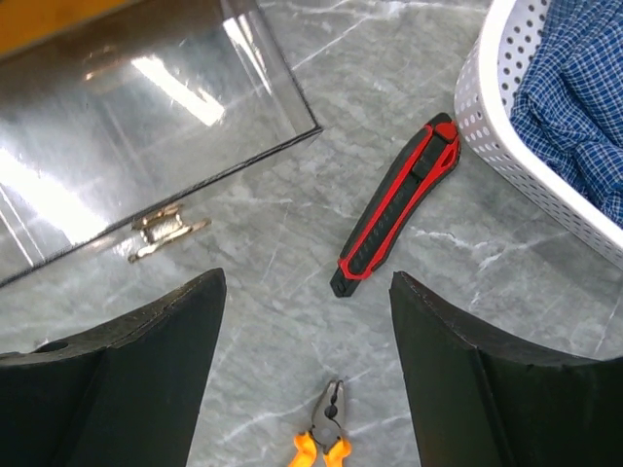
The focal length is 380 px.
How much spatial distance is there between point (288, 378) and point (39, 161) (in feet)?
0.80

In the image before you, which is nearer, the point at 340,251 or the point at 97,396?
the point at 97,396

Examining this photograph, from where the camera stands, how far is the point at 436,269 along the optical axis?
0.31 meters

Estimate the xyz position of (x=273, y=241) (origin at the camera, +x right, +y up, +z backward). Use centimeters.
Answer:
(-3.5, -0.8, -29.4)

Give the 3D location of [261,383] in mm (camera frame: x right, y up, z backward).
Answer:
(-45, -120, -300)

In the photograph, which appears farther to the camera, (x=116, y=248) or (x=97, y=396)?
(x=116, y=248)

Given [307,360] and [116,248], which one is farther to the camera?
[307,360]

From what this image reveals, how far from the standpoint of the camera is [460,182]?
31.2cm

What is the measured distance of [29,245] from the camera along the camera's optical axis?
270 millimetres

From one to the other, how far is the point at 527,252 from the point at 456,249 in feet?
0.21

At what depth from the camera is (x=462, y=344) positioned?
0.08m

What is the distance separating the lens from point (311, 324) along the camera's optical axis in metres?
0.30

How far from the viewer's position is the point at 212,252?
0.29 meters

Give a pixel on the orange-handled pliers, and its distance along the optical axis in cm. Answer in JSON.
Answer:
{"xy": [326, 428], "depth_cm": 29.7}

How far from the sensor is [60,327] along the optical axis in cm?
27.7

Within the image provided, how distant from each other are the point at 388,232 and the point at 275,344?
0.407 feet

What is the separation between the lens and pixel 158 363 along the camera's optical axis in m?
0.09

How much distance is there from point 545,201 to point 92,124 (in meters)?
0.34

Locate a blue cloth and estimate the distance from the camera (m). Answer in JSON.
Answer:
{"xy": [574, 107], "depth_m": 0.291}
